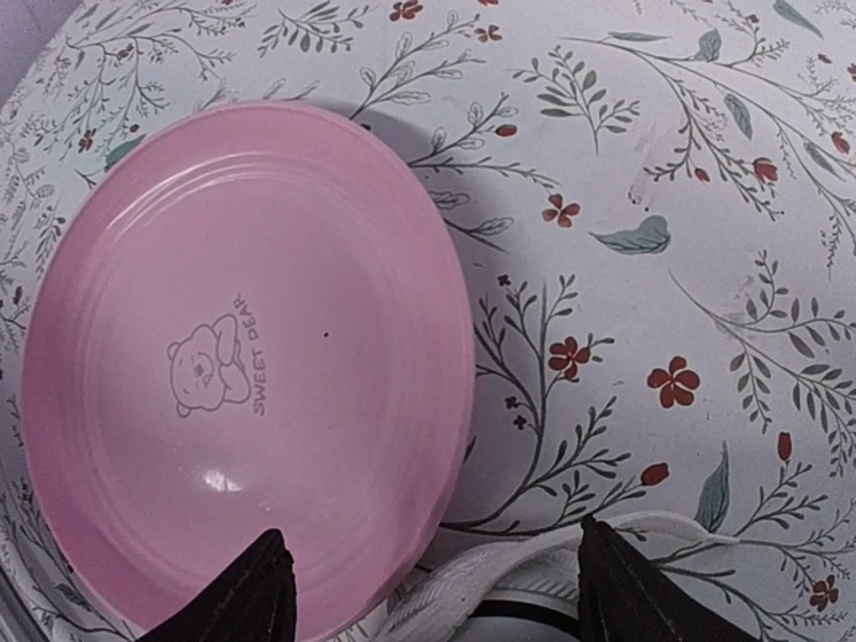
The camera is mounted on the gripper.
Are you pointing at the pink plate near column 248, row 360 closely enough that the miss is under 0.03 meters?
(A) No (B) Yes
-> A
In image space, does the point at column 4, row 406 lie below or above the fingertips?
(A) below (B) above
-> B
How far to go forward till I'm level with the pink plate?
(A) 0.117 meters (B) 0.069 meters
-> B
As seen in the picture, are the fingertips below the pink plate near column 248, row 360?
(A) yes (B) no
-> A
